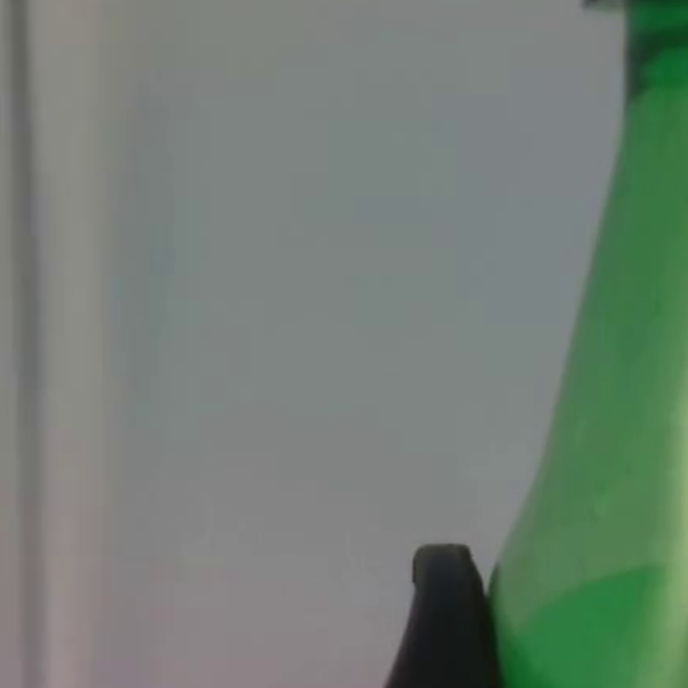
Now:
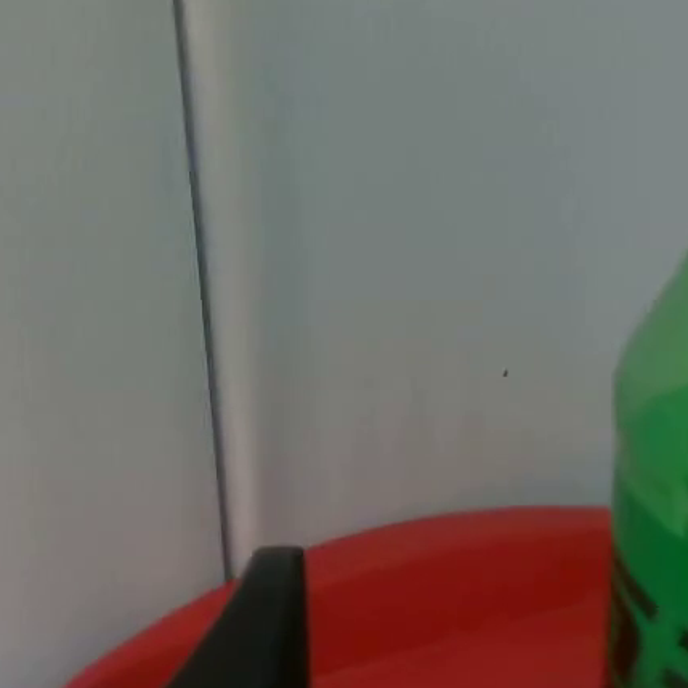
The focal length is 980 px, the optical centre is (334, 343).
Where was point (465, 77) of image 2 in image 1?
out of view
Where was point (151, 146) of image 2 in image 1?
out of view
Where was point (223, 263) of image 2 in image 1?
out of view
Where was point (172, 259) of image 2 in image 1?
out of view
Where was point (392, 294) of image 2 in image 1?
out of view
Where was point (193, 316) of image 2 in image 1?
out of view
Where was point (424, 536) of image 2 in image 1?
out of view
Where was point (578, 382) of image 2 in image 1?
out of view
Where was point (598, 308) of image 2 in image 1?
out of view
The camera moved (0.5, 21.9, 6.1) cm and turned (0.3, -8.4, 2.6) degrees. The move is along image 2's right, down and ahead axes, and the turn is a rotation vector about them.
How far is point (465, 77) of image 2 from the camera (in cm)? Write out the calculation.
In image 1: out of view, so can't triangulate
Estimated depth ≈ 30.2 cm
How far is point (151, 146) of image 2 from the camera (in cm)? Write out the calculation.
In image 1: out of view, so can't triangulate
Estimated depth ≈ 26.4 cm
